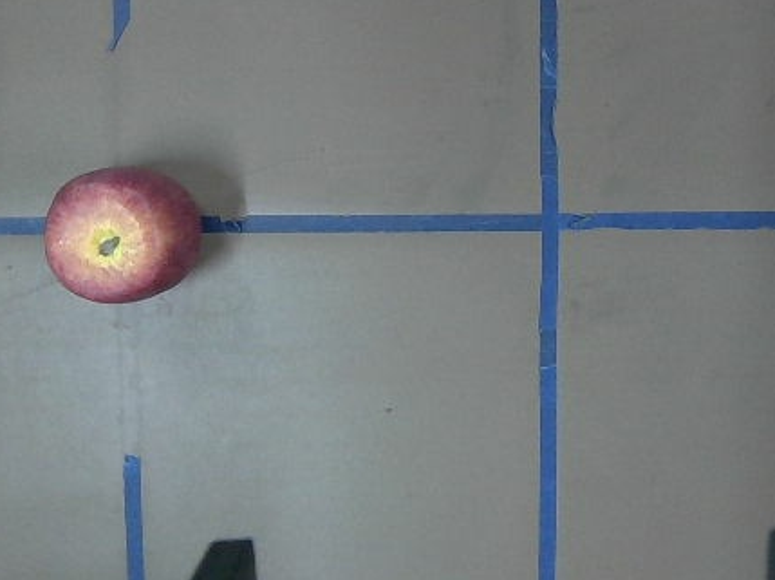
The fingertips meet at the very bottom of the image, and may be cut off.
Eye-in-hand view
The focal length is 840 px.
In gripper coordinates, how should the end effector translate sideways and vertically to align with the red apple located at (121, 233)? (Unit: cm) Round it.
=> Left: 18 cm, up: 4 cm.
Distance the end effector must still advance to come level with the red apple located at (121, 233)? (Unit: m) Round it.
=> 0.27 m.
